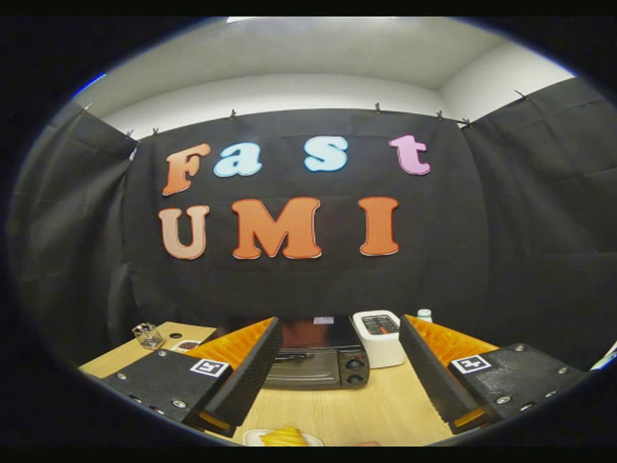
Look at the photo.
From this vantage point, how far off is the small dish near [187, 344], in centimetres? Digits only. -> 74.8
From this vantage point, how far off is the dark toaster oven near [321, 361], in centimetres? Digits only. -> 48.3
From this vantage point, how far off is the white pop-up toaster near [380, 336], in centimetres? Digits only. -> 56.8
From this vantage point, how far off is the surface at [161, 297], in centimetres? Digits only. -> 92.2
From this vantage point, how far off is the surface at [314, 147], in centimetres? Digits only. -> 102.6
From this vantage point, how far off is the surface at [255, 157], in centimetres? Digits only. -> 103.9
